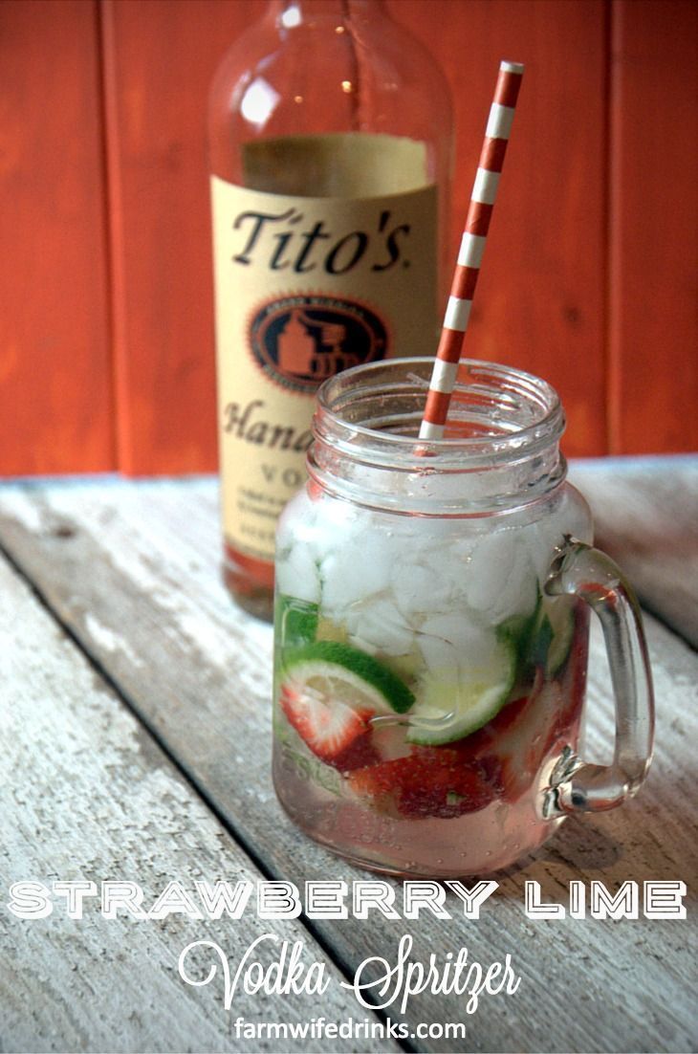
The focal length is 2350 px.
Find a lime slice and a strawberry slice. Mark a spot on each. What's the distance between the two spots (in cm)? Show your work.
Lime slice: pixel (347, 677), depth ≈ 61.2 cm
Strawberry slice: pixel (426, 784), depth ≈ 61.2 cm
Gap across the image ≈ 3.5 cm
Depth gap = 61.2 - 61.2 = 0.0 cm
Distance = √(gap across the image² + depth gap²) = √(3.5² + 0.0²) = 3.5 cm
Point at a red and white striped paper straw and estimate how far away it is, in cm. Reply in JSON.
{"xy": [470, 249], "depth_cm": 61.2}
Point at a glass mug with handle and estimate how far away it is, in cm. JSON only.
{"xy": [447, 628], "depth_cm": 60.1}
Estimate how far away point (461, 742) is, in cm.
60.5
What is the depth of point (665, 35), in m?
0.842
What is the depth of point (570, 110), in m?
0.857
